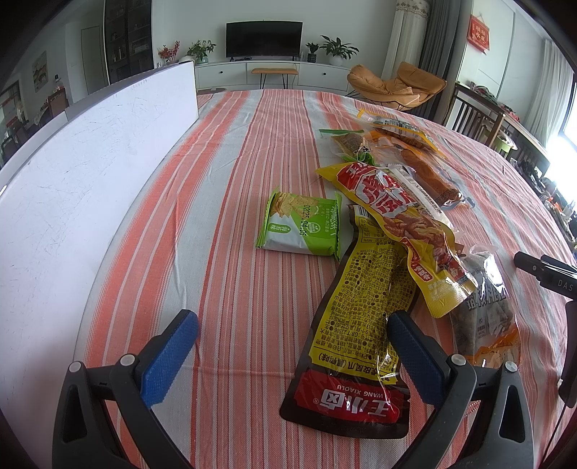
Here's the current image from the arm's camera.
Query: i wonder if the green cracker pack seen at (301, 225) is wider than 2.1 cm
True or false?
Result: True
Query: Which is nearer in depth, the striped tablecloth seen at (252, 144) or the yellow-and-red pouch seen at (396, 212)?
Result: The yellow-and-red pouch
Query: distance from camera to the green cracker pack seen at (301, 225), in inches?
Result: Approx. 5.8 in
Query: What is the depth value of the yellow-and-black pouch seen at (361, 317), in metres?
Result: Approx. 0.108 m
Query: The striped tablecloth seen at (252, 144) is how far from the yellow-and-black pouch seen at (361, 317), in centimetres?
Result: Approx. 21.2 cm
